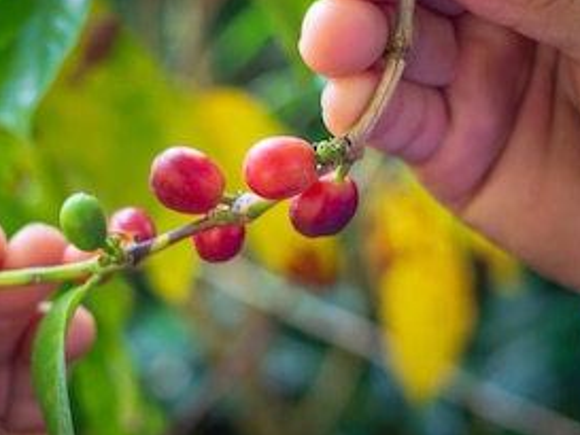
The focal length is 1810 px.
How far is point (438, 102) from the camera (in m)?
0.479
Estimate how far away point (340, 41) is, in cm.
41.6
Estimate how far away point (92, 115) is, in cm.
57.0
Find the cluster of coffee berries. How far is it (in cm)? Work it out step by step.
Position in the image: (217, 202)
Edges: (62, 225), (351, 179)
Span in pixels = √((351 − 62)² + (225 − 179)²) = 293 px
Actual span ≈ 6.5 cm
Distance from the camera = focal length × actual span / span in pixels = 1810 × 6.5 / 293 = 40.2 cm
